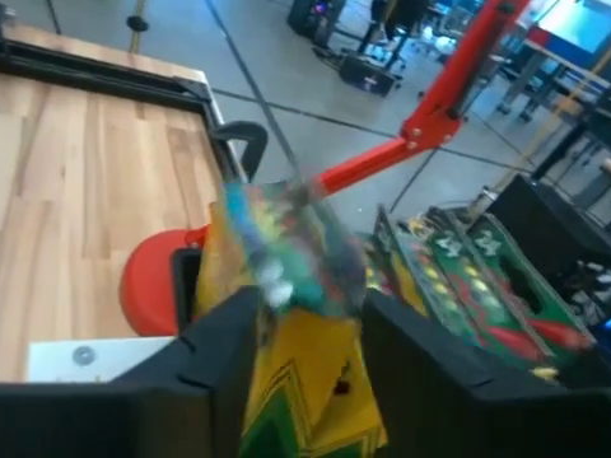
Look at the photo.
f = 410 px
By how much does the camera's distance to point (505, 110) exceed its distance to point (575, 19), in centimetres? Format: JSON
=> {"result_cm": 100}
Which of these is closer to the viewer: point (119, 355) or point (429, 116)? Format: JSON
=> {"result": "point (119, 355)"}
Range to point (443, 130), in centimetres? Format: JSON
=> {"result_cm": 37}
Please compute the straight-line distance between point (429, 116) and point (537, 96). (in centimetres) Format: JSON
=> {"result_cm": 546}
Estimate the camera's range to point (537, 96). (in centimetres) Format: JSON
=> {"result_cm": 496}
How far away from the viewer does point (503, 103) sit, in centimetres? Format: JSON
=> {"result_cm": 511}
I want to know how far point (443, 130) is from point (503, 103). (in centimetres) Format: JSON
=> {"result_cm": 543}
What's the straight distance from point (575, 19) over to point (505, 110), in centimetres? Format: JSON
=> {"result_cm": 117}
